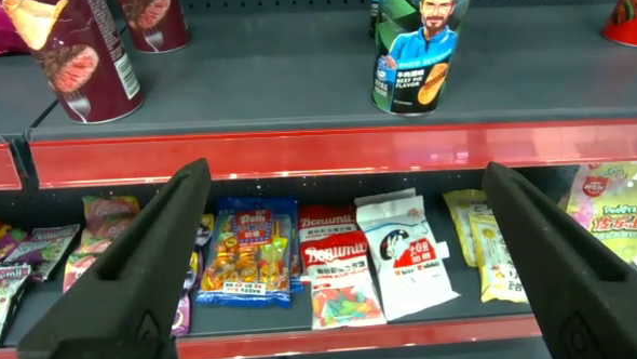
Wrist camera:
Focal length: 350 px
the spot at pixel (532, 34) range from camera = 46 centimeters
the spot at pixel (350, 4) range from camera = 52 centimeters
the spot at pixel (544, 301) range from camera = 9 centimeters
